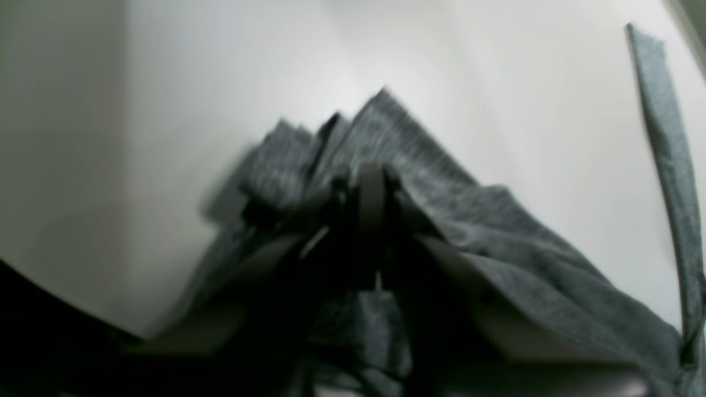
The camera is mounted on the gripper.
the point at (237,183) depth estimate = 14.6cm
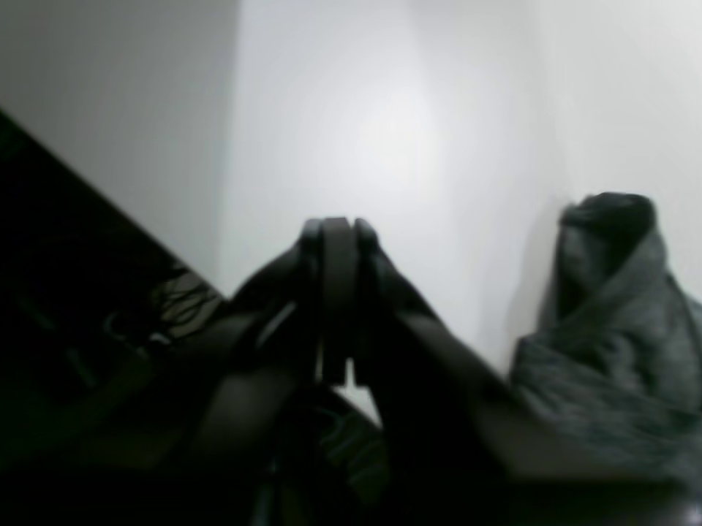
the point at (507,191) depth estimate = 26.8cm
